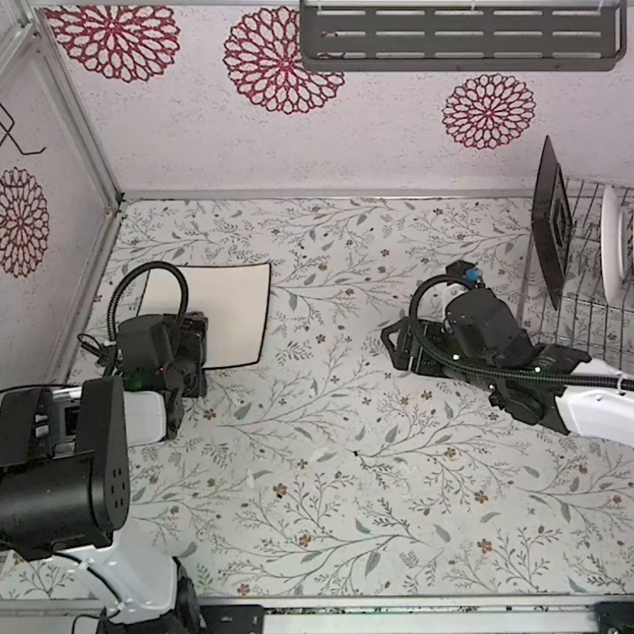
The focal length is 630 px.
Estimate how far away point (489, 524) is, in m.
0.847
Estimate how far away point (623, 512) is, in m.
0.859
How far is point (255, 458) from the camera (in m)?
0.904
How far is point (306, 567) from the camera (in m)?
0.816
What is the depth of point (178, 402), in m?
0.766
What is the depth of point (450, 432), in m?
0.931
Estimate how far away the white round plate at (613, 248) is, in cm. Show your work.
Endpoints: (613, 191), (613, 304)
Physical size ≈ 17.9 cm
Size in the image = 304 − 191 = 113 px
Distance from the camera = focal length × physical size ÷ size in the image = 630 × 17.9 ÷ 113 = 99.8 cm
